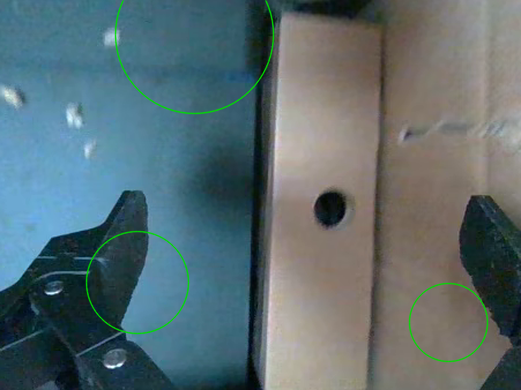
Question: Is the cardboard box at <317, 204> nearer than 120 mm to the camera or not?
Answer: no

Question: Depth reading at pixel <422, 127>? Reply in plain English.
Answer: Roughly 185 mm from the viewpoint.

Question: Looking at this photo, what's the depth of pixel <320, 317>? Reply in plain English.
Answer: Depth: 220 mm.

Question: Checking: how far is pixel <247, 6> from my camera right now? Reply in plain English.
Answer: Estimated at 222 mm.

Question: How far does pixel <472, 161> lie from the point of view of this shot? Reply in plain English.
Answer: The camera is 160 mm from pixel <472, 161>.

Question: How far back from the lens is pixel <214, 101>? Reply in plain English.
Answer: Around 234 mm.

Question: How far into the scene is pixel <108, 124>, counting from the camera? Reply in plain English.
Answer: I'd estimate 230 mm.

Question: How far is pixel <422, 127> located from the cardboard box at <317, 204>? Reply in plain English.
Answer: It's about 56 mm.

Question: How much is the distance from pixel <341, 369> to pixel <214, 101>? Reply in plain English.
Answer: Around 134 mm.

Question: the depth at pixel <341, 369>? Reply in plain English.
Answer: The camera is 223 mm from pixel <341, 369>.

